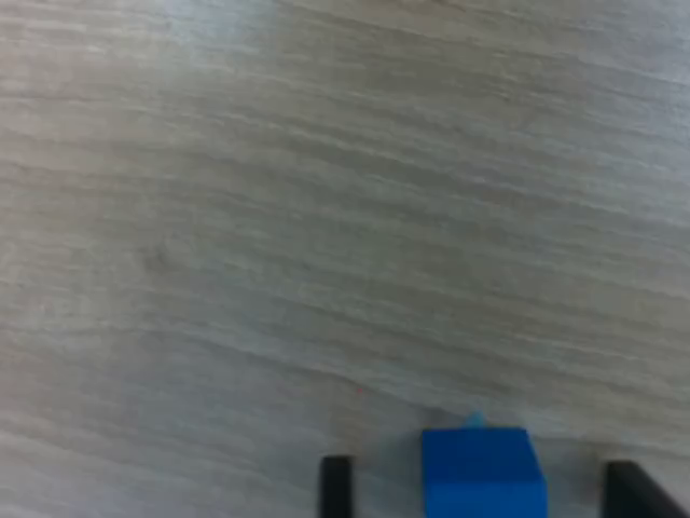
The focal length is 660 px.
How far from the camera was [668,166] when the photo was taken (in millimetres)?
146

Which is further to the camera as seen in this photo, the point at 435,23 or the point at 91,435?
the point at 91,435

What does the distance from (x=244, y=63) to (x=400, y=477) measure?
0.11 m

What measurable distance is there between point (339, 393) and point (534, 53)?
0.298 feet

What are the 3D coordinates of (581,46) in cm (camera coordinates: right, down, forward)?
(5.1, -4.6, 14.3)

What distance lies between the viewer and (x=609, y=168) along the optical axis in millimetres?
148

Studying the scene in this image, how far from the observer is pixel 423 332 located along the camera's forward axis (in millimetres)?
159

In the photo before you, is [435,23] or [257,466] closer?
[435,23]

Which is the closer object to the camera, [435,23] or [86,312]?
[435,23]

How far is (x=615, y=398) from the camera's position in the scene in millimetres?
158

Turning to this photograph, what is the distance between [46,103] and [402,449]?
0.390 feet

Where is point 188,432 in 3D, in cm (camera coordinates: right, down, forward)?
(-4.0, 4.4, 16.9)

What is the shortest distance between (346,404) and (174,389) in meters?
0.04

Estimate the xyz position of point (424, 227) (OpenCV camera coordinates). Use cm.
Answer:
(1.9, -0.8, 15.4)

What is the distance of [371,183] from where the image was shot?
6.00 inches

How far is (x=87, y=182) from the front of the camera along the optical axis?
15.8 cm

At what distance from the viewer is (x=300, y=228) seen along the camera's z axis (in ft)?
0.51

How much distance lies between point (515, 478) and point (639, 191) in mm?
68

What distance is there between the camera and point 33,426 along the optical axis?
6.78 inches

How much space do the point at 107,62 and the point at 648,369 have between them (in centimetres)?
14.4

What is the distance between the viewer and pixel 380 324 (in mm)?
159
